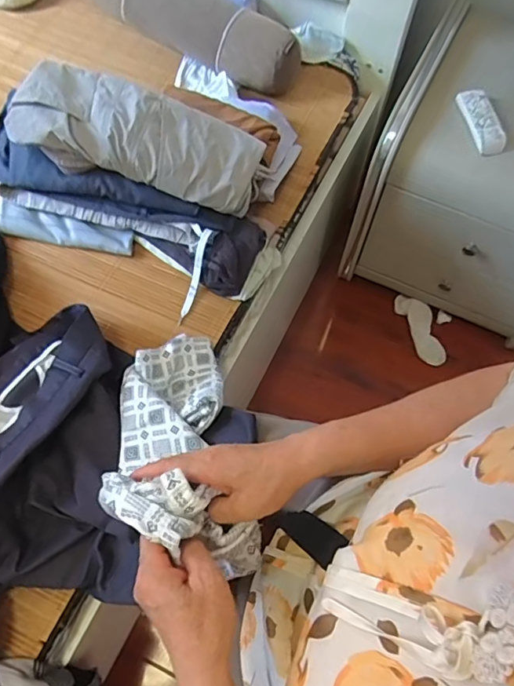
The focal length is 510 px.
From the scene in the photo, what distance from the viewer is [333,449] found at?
16.24 inches

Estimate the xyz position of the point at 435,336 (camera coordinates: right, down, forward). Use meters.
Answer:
(0.448, -0.011, 1.298)

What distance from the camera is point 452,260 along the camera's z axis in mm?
1091

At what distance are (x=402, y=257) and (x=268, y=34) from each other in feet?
1.626

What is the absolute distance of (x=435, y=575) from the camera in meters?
0.303

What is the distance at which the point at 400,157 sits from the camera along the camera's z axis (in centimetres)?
101.4

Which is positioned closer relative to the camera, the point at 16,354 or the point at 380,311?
the point at 16,354

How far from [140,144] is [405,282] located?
0.710m

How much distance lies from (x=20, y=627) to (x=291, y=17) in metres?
1.232

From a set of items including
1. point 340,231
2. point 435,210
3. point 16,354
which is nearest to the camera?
point 16,354

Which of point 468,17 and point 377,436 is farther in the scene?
point 468,17

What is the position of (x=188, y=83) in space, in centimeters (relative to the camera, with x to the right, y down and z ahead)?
(-13.6, -50.5, 106.0)

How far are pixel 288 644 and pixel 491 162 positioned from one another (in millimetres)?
874

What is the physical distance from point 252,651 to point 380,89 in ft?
3.647

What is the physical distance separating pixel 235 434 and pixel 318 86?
768 millimetres

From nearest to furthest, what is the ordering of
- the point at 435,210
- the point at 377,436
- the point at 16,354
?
the point at 377,436, the point at 16,354, the point at 435,210

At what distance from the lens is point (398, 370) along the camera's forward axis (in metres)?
1.239

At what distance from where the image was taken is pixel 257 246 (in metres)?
0.853

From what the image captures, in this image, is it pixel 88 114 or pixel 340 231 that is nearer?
pixel 88 114

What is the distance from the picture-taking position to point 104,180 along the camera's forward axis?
2.650 feet

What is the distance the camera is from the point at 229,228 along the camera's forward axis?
858 mm

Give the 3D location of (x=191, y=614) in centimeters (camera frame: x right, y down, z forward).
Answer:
(-4.7, 19.3, 34.0)

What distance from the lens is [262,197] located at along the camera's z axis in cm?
90.3
